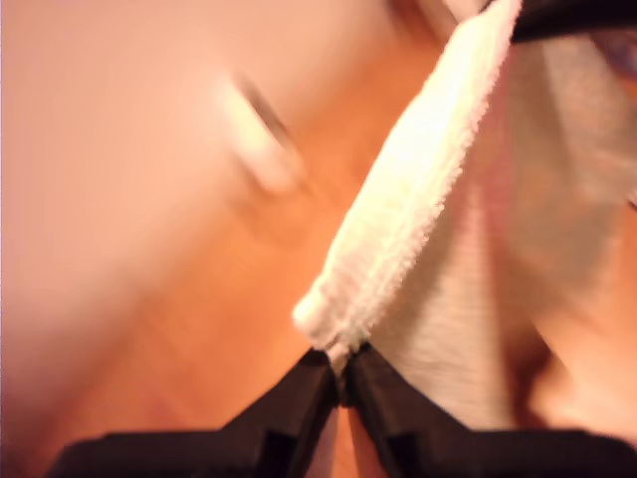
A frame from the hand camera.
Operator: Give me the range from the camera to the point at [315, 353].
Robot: Approx. 11.4cm
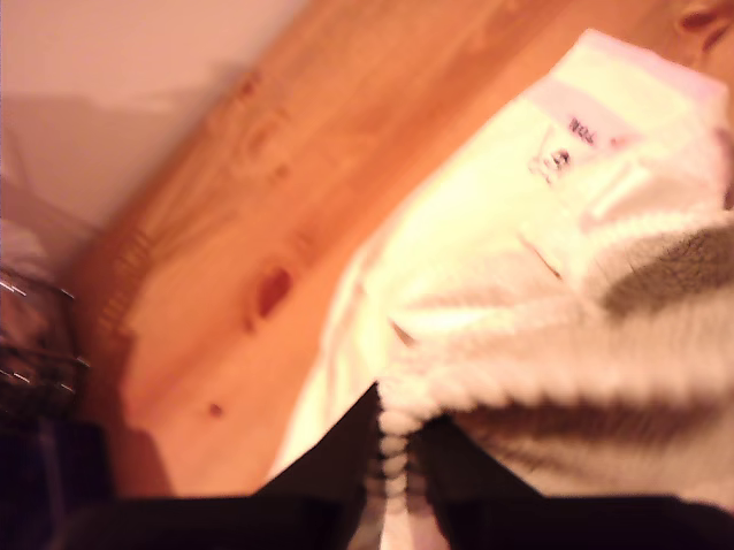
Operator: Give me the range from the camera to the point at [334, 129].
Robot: Approx. 41.0cm
